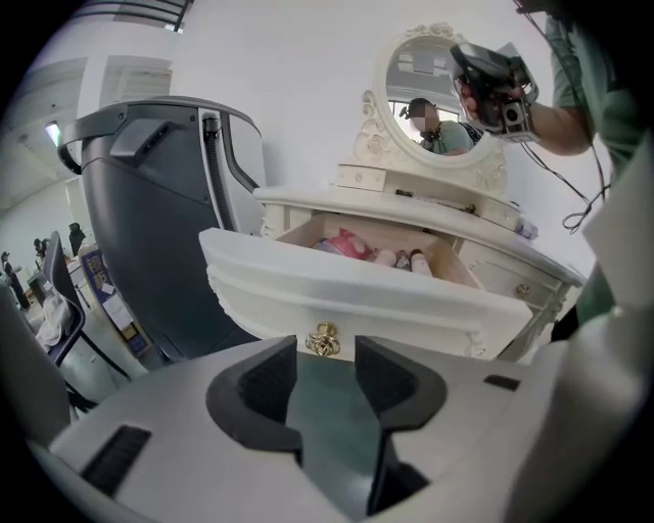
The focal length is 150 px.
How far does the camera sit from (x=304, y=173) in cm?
69.9

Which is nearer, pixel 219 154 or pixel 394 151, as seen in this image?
pixel 219 154

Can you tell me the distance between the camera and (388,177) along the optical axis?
510mm

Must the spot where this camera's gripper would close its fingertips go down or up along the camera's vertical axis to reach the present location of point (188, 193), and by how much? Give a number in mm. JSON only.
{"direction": "up", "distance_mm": 235}

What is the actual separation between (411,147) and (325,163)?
0.374 meters

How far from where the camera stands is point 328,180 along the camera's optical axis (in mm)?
673

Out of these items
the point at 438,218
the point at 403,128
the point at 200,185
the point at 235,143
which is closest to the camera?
the point at 438,218

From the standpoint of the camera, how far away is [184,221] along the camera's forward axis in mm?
320

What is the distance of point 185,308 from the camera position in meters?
0.360

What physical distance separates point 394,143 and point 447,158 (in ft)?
0.716

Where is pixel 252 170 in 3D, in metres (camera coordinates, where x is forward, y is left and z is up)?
(0.519, 0.284, 0.360)

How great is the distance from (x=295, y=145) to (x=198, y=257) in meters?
0.659

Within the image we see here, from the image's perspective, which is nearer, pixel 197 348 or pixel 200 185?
pixel 200 185

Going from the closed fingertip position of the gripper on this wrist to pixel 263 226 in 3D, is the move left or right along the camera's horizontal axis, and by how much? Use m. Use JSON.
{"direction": "left", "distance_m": 0.182}

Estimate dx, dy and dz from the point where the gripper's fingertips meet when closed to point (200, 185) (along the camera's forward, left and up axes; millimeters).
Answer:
(224, 356, 268)

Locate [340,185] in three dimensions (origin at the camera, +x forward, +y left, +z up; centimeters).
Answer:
(54.6, -5.7, 29.0)

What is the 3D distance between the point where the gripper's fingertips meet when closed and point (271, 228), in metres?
0.362

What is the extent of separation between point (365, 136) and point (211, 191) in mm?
601

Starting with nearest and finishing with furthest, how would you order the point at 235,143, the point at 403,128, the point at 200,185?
1. the point at 200,185
2. the point at 235,143
3. the point at 403,128

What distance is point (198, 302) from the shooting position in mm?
398

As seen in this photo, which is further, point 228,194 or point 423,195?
point 423,195

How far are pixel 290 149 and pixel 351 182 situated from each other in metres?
0.406

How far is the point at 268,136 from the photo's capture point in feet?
2.176

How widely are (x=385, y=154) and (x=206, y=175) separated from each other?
2.092 ft

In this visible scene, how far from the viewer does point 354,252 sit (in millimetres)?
369

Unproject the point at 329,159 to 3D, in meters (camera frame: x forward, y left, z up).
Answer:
(0.625, -0.017, 0.464)

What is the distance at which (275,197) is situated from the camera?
0.336 metres
